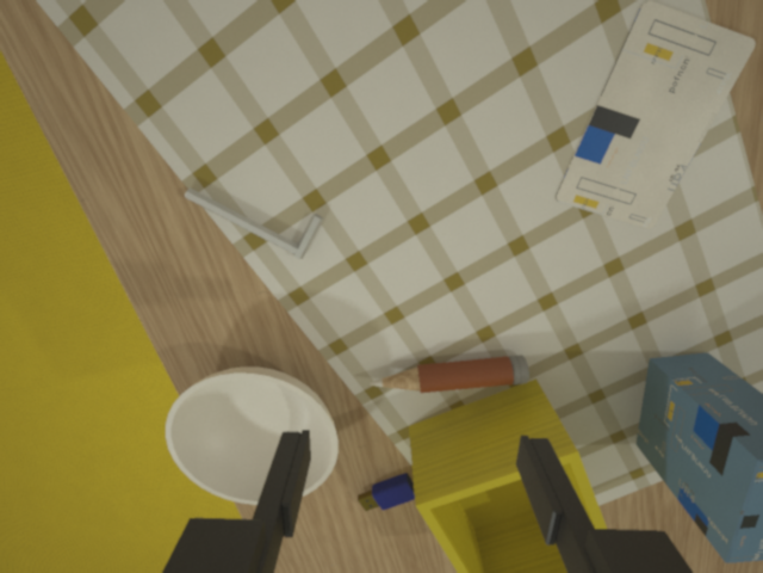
- The bowl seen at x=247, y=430 — left of the gripper or not? Return a boolean.
= true
- Looking at the image, does the hex key sit to the right of the end effector? Return a boolean.
= false
- How far left or right should I steer the arm to line up with the marker? (Unit: meters)
= 0.032 right
- whats the distance to the card from the gripper fingers
(Unit: meters) Digits only.
= 0.181
- Relative to the gripper's current aim, how far over and up or down is the box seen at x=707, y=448? (Unit: meters)
= 0.146 right, 0.055 down
